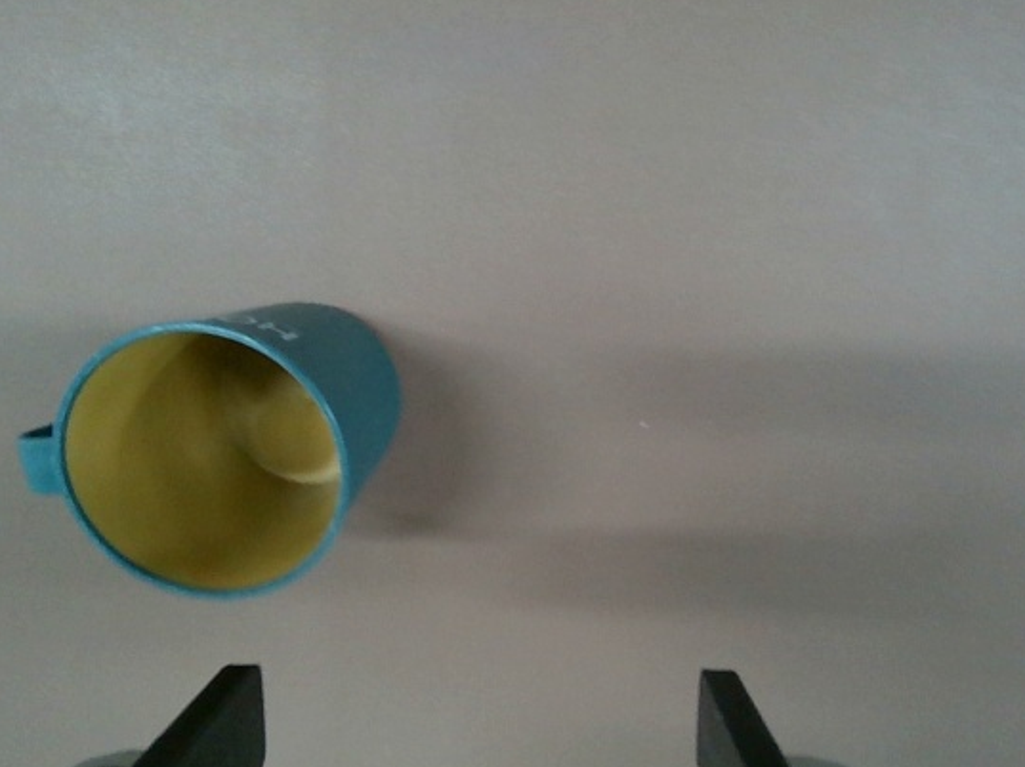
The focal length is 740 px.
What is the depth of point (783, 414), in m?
0.30
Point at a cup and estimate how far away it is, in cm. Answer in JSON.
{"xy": [212, 447], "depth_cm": 28.5}
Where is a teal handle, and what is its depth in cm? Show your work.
Location: (39, 447)
Endpoints: (33, 430), (47, 493)
Span in the image = √((47 - 33)² + (493 - 430)²) = 65 px
True span ≈ 2.1 cm
Depth = focal length · true span / span in the image = 740 · 2.1 / 65 = 23.9 cm
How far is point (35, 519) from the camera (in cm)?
31.4
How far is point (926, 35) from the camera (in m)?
0.26
